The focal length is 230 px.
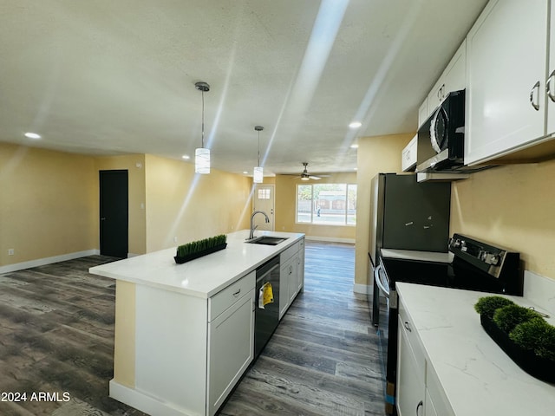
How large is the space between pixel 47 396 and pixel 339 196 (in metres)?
7.60

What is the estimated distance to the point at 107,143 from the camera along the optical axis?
413 centimetres

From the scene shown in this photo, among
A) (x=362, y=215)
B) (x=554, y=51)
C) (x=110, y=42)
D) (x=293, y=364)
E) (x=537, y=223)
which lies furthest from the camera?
(x=362, y=215)

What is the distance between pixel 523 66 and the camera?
869 mm

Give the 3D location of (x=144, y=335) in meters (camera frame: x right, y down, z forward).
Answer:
(-0.89, 0.86, 1.52)

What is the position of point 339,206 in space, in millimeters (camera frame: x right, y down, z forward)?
(2181, -46, 8000)

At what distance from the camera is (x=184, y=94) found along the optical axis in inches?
85.2

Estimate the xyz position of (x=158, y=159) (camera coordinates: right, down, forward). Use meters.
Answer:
(-2.81, -1.14, 5.37)

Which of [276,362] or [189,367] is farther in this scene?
[276,362]

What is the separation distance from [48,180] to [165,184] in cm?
217

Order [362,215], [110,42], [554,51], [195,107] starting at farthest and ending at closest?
[362,215]
[195,107]
[110,42]
[554,51]

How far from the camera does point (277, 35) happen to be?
1368 millimetres

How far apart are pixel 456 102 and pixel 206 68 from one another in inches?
66.4

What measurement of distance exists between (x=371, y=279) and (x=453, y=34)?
2.73 m

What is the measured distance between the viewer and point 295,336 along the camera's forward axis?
2.44 m

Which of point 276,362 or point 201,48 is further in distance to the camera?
point 276,362

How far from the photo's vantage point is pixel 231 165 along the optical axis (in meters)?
6.61

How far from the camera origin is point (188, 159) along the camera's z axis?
5742mm

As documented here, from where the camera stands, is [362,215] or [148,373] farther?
[362,215]

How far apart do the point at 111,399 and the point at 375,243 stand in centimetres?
278

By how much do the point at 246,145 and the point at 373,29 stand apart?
3072 mm

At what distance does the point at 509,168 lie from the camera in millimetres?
1445

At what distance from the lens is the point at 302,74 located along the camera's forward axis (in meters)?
1.80
